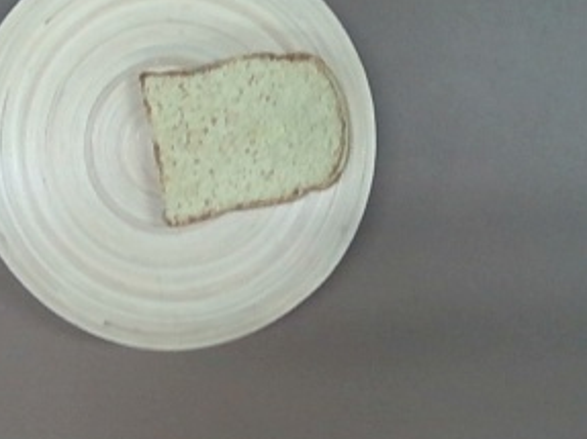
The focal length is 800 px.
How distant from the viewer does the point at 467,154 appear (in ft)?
2.195

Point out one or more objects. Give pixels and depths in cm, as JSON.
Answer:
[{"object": "toast", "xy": [244, 137], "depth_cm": 60.3}, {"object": "plate", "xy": [54, 172], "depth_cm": 59.3}]

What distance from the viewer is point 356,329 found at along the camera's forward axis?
0.668 metres

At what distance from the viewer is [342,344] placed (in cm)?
66.7

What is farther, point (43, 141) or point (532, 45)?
point (532, 45)

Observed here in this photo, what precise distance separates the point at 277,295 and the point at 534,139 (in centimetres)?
24.1

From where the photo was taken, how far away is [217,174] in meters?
0.605

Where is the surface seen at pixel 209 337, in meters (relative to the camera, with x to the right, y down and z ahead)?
(-0.066, 0.093, 0.614)

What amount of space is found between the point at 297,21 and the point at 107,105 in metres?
0.155

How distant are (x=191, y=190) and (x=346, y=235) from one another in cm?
12.4

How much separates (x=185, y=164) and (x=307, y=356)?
0.191m

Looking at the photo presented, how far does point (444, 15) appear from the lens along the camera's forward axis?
0.654 meters

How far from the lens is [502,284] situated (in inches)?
26.93

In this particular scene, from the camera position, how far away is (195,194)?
0.605 meters

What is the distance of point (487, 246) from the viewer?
67.9cm

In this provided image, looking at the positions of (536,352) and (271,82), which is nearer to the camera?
(271,82)

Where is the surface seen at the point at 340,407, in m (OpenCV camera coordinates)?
(0.038, 0.159, 0.671)
